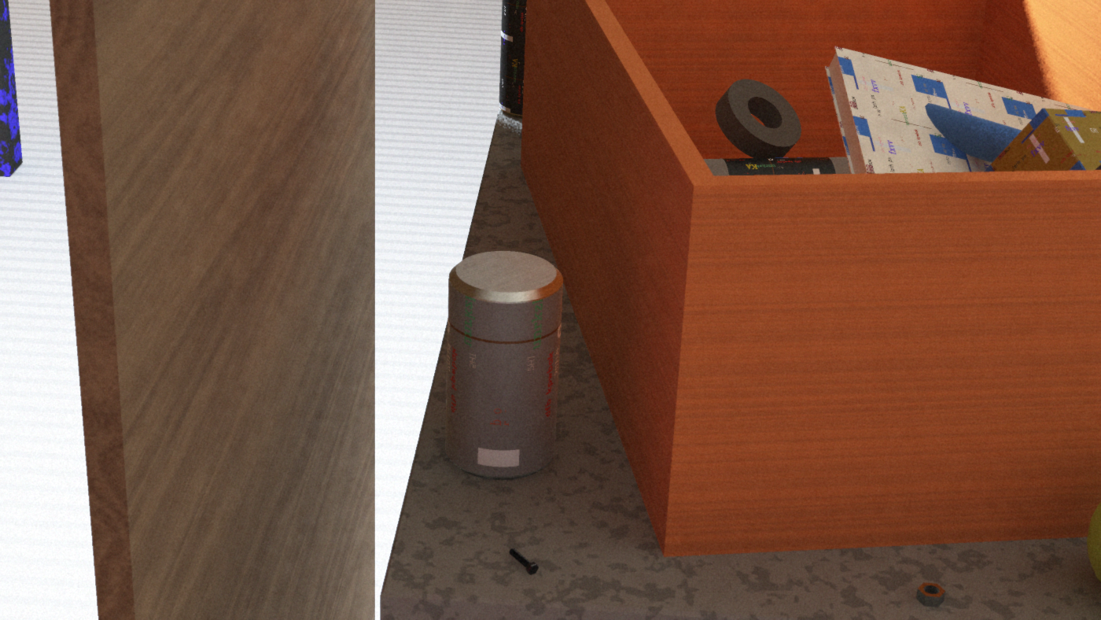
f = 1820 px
From the camera, how far is the can at <502, 363>?
A. 37.7 cm
B. 62.4 cm
C. 103.2 cm
C.
Find the distance between the bolt at <524, 562> and the camera.
A. 180.4 cm
B. 98.5 cm
C. 330.6 cm
B.
Give me the range from the camera to the nut at <930, 595>.
A. 145.5 cm
B. 96.8 cm
B.
Could you check if the point at <756, 166> is closer to the camera than 300 cm?
A. Yes
B. No
A.
Give me the depth of the point at <1075, 321>.
A. 58.7 cm
B. 97.6 cm
B.
What depth does the camera see the point at <736, 219> at?
A. 18.4 cm
B. 53.8 cm
C. 92.0 cm
D. 31.5 cm
C.
From the camera's point of view, is the point at <734, 322> more than 70 cm away?
A. No
B. Yes
B.
Which is closer to where the photo was taken from, the point at <348, 504> or the point at <906, 313>?
A. the point at <348, 504>
B. the point at <906, 313>
B.
